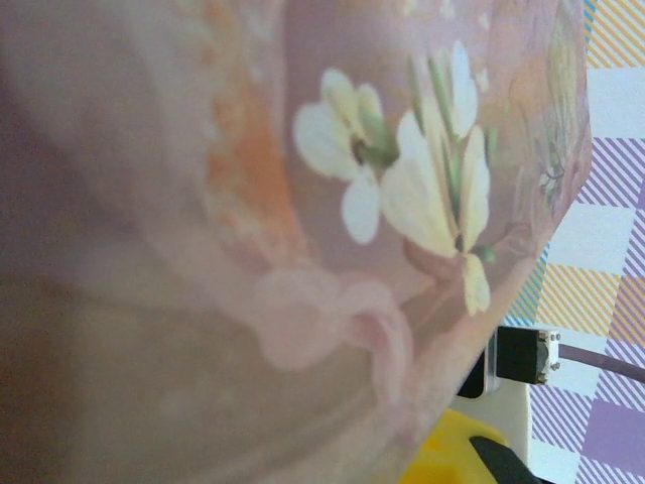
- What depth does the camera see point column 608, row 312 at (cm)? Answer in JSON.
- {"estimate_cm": 52.9}
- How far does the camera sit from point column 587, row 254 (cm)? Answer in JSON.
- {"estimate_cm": 53.6}
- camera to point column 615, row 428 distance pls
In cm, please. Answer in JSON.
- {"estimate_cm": 51.5}
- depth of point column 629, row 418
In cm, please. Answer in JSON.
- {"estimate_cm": 50.7}
